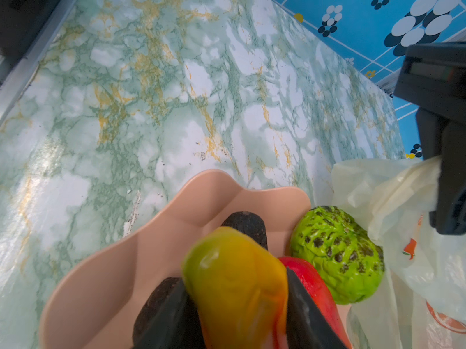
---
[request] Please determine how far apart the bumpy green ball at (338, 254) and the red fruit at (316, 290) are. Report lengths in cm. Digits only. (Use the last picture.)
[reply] 3.3
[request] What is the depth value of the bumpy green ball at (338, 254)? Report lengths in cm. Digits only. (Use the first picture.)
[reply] 14.1
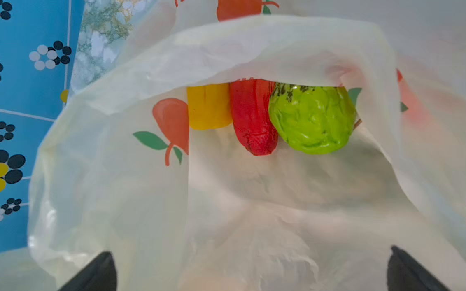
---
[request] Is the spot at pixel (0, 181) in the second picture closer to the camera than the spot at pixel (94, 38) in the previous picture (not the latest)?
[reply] no
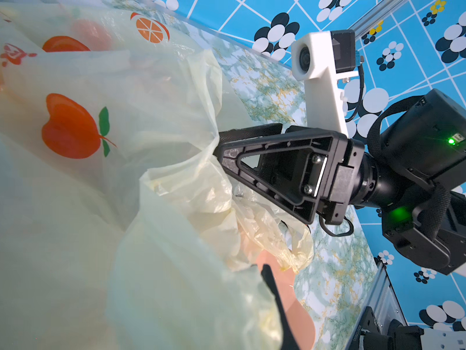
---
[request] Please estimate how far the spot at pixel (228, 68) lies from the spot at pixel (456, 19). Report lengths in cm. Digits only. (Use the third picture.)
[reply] 62.2
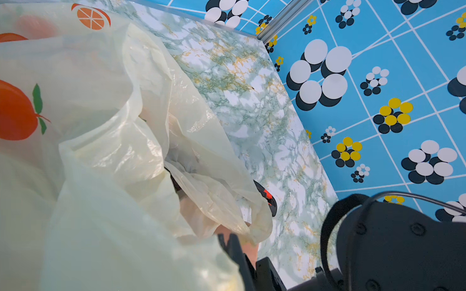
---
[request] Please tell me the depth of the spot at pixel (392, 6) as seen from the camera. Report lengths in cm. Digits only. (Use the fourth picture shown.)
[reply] 56.0
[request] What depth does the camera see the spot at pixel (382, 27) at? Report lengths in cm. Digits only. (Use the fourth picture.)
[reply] 58.3
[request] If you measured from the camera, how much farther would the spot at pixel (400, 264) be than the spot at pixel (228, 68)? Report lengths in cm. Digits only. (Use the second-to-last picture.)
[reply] 16.4
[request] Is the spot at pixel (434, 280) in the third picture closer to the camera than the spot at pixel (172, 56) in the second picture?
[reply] no
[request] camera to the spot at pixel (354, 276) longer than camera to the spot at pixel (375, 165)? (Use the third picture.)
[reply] yes
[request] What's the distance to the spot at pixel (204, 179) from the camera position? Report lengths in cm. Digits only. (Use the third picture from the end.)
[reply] 32.6
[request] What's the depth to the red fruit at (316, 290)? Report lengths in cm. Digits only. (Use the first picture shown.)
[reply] 12.3
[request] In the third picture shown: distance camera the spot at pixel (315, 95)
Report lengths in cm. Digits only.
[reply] 16.6
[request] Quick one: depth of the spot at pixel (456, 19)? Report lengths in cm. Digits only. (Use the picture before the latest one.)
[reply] 41.8
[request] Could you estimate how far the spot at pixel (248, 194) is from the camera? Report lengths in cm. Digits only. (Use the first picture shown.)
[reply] 17.8
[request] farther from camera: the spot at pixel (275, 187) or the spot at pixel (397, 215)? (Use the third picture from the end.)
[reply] spot at pixel (275, 187)
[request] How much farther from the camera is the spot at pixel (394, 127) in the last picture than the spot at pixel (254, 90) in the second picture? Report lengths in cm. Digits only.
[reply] 39.2
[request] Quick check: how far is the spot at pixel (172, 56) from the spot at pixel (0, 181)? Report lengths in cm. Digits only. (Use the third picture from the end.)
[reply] 63.9
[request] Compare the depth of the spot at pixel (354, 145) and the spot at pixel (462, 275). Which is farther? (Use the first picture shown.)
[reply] spot at pixel (354, 145)
